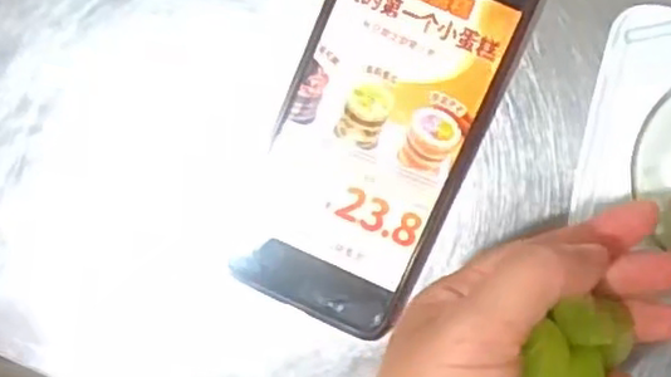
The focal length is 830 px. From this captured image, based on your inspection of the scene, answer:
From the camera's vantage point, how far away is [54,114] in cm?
35.4

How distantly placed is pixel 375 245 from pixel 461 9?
3.83 inches

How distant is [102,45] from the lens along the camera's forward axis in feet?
1.139

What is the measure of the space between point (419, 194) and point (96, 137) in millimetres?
136

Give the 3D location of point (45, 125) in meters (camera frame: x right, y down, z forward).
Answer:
(-0.121, -0.026, 0.355)

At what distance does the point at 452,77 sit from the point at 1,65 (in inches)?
7.36

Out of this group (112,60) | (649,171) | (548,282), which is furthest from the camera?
(112,60)

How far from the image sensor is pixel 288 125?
32.8cm

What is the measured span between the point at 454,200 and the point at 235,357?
0.387 feet

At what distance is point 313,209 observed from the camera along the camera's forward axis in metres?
0.329

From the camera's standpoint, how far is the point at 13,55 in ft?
1.156

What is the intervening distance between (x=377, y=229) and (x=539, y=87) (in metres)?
0.085

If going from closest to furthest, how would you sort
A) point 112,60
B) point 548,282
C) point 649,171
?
point 548,282, point 649,171, point 112,60

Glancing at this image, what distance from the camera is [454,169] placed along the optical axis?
322mm

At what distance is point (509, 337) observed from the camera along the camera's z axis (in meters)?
0.227

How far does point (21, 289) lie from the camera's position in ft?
1.178

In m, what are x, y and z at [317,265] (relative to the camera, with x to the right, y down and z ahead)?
(-0.007, 0.031, 0.329)

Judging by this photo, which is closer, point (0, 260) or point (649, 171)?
point (649, 171)

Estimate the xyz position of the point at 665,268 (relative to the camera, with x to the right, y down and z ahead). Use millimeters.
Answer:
(111, 27, 273)

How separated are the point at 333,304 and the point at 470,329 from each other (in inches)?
4.33

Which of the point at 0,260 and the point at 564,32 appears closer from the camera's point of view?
the point at 564,32

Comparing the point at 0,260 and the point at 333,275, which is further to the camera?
the point at 0,260

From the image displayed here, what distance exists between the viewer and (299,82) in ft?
1.072
